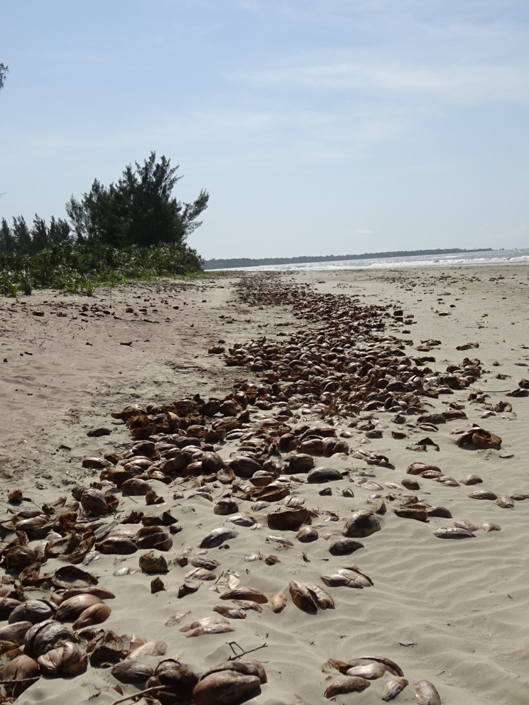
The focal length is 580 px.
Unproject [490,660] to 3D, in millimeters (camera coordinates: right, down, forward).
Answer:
(738, 1009, 1890)

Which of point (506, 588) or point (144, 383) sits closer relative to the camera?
point (506, 588)

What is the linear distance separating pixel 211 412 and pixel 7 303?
599 centimetres

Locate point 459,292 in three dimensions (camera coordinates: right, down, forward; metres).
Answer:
(5.91, -1.80, 17.47)

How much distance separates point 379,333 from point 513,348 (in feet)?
8.42

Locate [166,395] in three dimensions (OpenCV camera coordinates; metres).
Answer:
(-1.02, 0.45, 6.03)

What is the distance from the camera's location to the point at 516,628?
6.77 feet

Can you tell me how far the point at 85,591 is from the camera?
7.74ft

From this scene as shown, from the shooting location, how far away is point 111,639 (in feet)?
6.56

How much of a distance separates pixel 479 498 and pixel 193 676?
2.11 meters

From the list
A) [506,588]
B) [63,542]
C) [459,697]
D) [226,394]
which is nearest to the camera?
[459,697]

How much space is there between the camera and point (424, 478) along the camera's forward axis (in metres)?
3.62

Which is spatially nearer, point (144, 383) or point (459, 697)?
point (459, 697)

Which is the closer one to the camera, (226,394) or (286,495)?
(286,495)

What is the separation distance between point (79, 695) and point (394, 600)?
3.99 ft

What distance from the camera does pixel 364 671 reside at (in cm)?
182

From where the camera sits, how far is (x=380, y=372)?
6.58 metres

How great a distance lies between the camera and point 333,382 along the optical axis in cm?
652

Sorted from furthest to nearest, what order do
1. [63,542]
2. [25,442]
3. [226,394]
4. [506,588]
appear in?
1. [226,394]
2. [25,442]
3. [63,542]
4. [506,588]

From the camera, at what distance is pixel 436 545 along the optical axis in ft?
9.16

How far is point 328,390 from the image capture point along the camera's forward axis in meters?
6.34

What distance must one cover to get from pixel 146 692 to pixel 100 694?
15cm

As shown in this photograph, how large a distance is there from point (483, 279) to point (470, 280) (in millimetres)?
663
